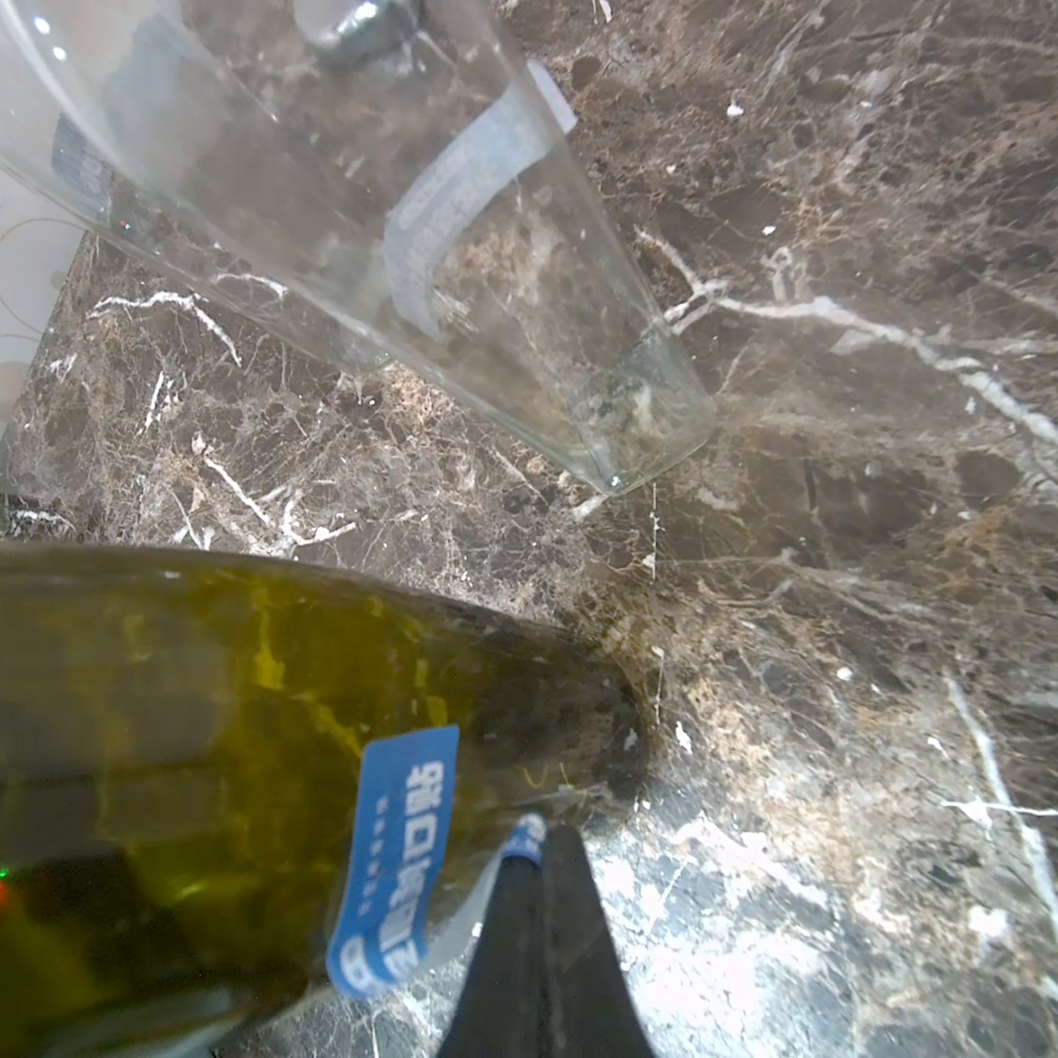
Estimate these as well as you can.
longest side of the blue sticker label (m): 0.04
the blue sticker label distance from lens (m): 0.10
